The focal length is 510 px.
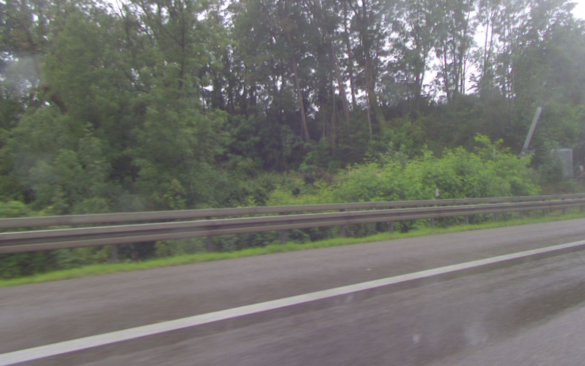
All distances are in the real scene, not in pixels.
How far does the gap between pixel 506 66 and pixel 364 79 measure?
42.2 ft

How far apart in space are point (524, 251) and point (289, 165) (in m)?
39.7

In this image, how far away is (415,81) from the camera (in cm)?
4710

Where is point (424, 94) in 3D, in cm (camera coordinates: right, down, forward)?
(1283, -832, 4939)

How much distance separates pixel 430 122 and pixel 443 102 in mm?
5042

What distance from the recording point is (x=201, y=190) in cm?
2125

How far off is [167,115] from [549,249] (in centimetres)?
1543

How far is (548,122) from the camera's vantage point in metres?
40.1

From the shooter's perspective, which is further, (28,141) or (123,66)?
(123,66)

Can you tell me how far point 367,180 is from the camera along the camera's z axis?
67.1 feet

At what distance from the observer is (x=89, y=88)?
24059 mm

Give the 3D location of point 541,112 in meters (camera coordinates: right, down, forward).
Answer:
(18.38, -5.03, 37.58)

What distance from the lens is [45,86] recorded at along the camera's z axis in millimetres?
30253

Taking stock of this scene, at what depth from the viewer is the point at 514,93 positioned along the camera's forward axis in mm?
43096

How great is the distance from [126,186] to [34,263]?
12642 mm

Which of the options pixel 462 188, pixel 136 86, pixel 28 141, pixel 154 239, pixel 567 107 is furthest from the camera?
pixel 567 107

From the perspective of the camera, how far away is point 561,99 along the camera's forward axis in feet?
138

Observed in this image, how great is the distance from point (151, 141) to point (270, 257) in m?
13.1

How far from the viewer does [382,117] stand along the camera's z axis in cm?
4715

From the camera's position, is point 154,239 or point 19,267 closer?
point 154,239

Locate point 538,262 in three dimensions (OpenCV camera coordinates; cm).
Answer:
(444, 137, 922)

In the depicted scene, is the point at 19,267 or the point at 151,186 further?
the point at 151,186

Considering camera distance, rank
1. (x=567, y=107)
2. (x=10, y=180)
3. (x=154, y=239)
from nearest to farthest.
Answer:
(x=154, y=239)
(x=10, y=180)
(x=567, y=107)
